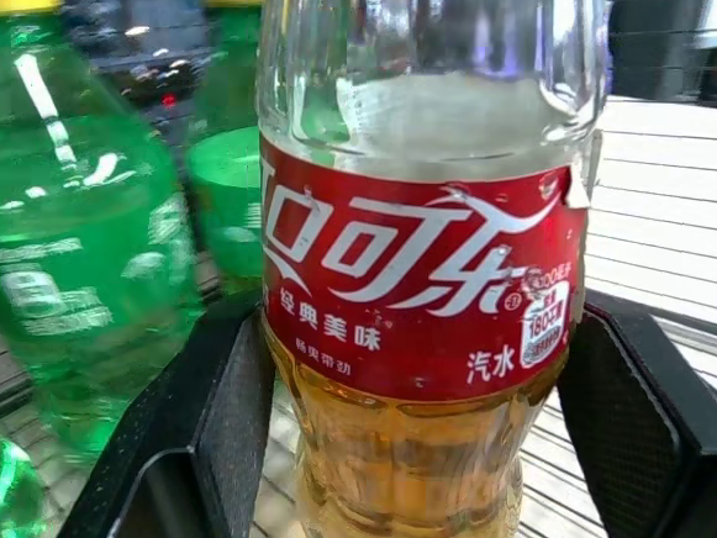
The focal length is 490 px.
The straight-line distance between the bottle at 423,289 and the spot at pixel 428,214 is 0.9cm.
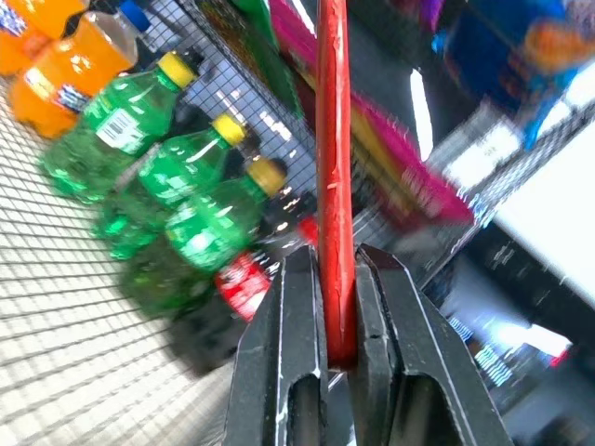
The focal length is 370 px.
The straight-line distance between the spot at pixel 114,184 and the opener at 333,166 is 31.5cm.
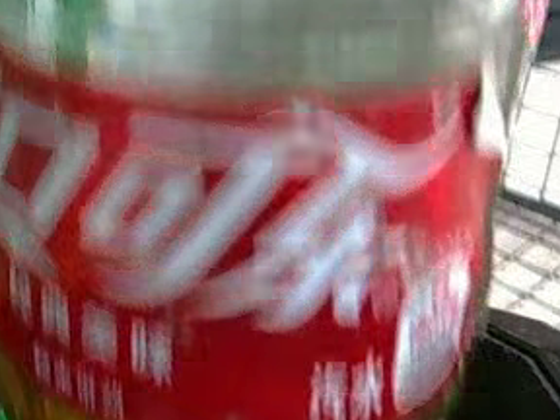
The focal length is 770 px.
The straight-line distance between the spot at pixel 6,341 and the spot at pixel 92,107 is 2.6cm.
